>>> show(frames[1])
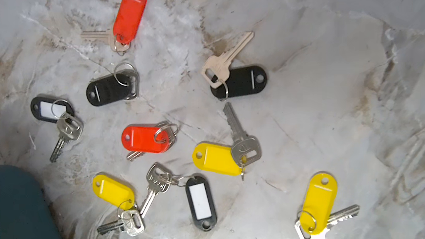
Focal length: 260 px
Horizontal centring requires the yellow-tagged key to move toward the right.
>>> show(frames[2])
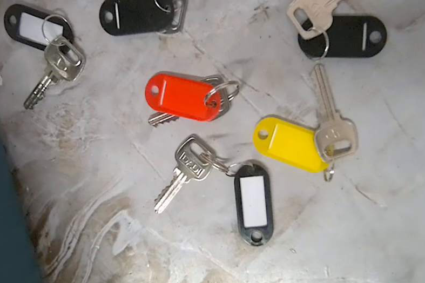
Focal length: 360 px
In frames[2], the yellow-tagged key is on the right.
